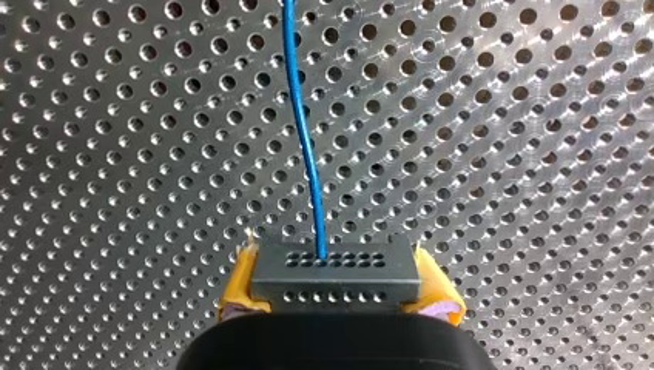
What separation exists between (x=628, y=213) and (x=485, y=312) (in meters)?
0.112

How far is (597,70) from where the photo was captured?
24.7cm

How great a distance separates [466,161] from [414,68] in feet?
0.211

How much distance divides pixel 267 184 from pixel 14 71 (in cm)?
15.6

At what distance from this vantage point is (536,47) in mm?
243

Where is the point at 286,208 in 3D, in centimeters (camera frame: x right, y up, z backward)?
(-2.8, -0.7, -30.0)

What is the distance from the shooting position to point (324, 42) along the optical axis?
0.811ft

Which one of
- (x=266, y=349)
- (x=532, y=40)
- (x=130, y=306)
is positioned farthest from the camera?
(x=130, y=306)

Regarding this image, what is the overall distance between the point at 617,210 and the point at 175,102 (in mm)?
274

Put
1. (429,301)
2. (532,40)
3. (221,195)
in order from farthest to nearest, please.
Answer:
(221,195) > (532,40) > (429,301)

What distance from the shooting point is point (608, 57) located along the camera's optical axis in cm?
24.4

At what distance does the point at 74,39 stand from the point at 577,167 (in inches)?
11.53

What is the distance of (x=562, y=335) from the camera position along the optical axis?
1.114 feet

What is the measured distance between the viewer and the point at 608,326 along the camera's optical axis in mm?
337

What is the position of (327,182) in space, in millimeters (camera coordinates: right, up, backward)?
(-1, 9, -288)

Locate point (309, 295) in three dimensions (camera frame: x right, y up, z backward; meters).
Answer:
(-0.005, -0.025, -0.117)

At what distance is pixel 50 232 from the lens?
1.042ft

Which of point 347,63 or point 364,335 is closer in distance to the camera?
point 364,335

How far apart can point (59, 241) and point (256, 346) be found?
301 mm

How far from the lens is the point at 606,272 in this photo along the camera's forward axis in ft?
1.030

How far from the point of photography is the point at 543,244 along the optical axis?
0.992 feet

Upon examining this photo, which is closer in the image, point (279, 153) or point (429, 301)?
point (429, 301)

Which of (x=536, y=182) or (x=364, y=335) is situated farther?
(x=536, y=182)
